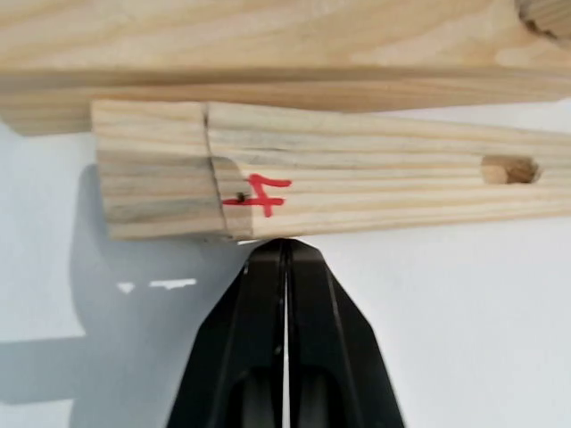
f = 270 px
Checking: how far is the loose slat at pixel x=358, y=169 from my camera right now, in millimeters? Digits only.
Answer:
93
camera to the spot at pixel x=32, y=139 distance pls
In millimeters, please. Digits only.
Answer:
82
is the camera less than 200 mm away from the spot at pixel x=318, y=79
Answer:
Yes.
